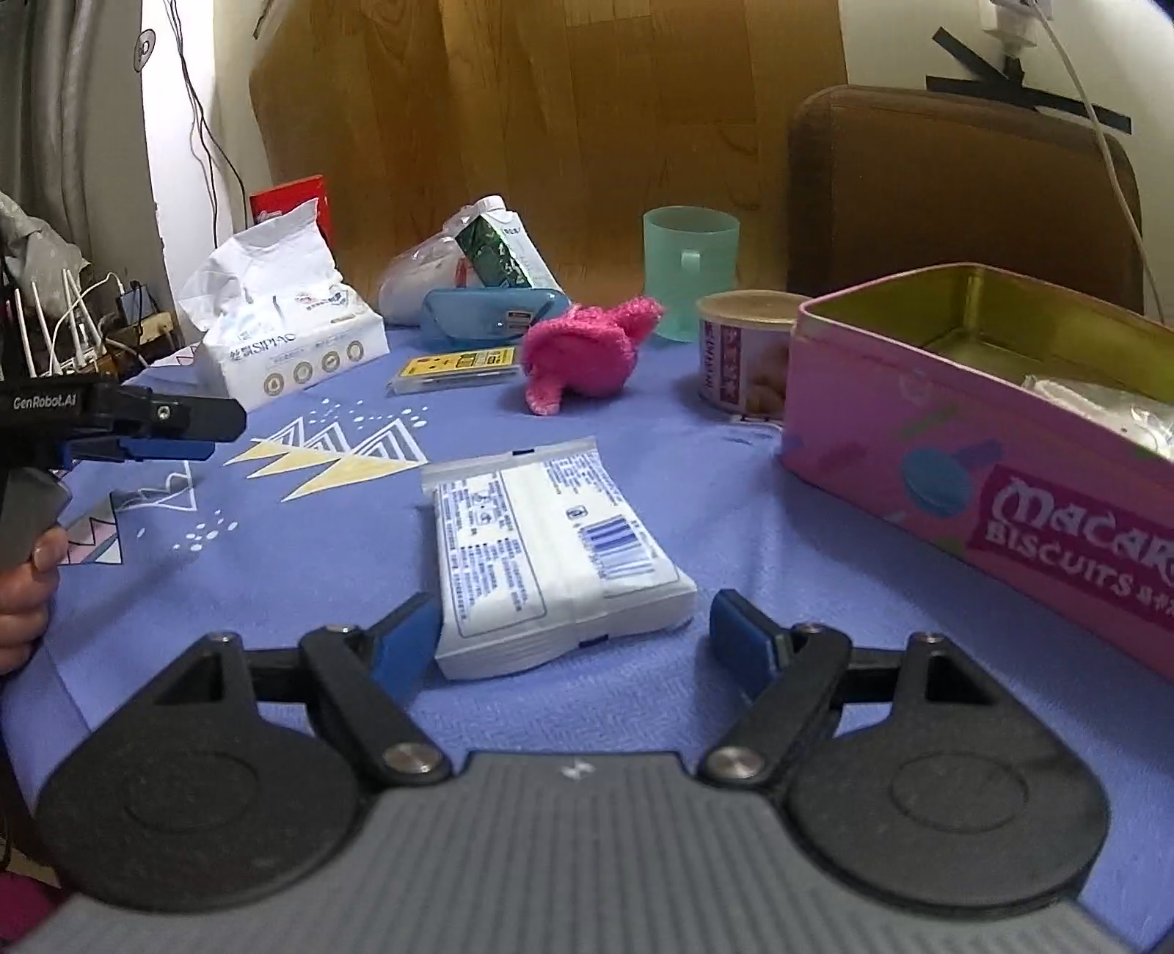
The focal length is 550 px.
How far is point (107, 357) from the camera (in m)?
0.624
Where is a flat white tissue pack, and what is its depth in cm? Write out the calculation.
Position in the image: (547, 544)
Edges: (439, 575), (654, 538)
Span in pixels = sqrt((654 - 439)^2 + (575 - 538)^2) = 218 px
Physical span: about 6.1 cm
Distance from the camera = focal length * physical span / span in pixels = 550 * 6.1 / 218 = 15.4 cm
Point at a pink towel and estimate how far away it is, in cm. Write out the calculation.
Position in the image: (588, 353)
Edges: (522, 372), (652, 333)
Span in pixels = sqrt((652 - 522)^2 + (372 - 333)^2) = 136 px
Physical span: about 8.0 cm
Distance from the camera = focal length * physical span / span in pixels = 550 * 8.0 / 136 = 32.4 cm
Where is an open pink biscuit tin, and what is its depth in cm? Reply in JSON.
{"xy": [976, 470], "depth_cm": 14.8}
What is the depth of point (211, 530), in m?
0.230
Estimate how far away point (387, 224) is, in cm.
63.1
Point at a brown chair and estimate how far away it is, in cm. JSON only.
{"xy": [954, 199], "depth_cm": 33.4}
